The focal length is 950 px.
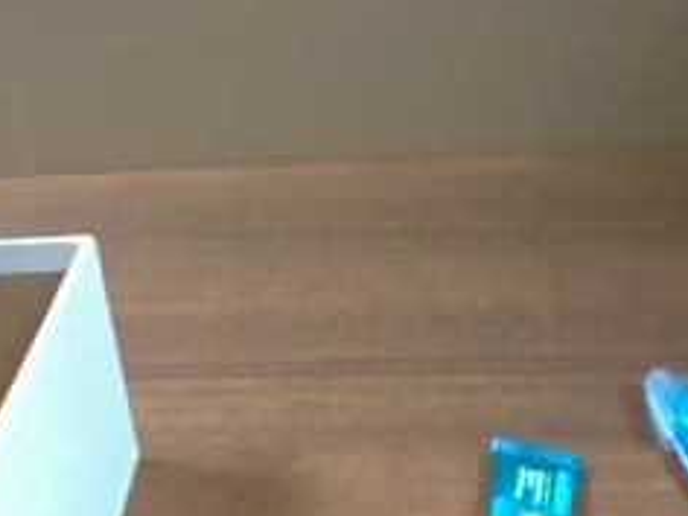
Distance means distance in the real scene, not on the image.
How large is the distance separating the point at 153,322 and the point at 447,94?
0.250 meters

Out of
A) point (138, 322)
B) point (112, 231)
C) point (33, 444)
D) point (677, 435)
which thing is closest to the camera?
point (33, 444)

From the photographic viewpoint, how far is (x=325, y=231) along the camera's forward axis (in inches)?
21.46

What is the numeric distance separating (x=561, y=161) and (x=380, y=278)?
0.183 metres

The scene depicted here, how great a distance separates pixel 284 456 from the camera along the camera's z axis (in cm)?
38.5

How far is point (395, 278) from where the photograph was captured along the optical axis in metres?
0.496

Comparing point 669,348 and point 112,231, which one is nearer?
point 669,348

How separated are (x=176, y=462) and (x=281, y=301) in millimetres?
121

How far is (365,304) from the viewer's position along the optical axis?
1.567ft

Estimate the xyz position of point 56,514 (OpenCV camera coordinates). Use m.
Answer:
(-0.088, 0.079, 0.302)

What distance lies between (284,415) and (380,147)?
266mm

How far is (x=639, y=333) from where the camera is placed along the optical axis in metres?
0.441

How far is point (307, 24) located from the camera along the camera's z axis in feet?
1.912

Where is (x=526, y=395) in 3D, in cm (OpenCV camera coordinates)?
(7.8, 5.8, 40.8)

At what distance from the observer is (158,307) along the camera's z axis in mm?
487

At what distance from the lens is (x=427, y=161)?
2.041 ft

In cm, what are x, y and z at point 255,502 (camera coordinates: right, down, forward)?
(-3.3, 9.1, 36.4)

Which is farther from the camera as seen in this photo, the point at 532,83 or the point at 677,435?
the point at 532,83

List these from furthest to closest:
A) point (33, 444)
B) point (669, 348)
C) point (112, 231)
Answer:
point (112, 231), point (669, 348), point (33, 444)

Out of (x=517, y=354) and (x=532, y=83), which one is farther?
(x=532, y=83)

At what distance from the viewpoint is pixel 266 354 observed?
17.54 inches

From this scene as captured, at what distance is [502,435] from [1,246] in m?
0.206

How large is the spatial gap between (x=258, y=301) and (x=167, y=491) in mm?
135
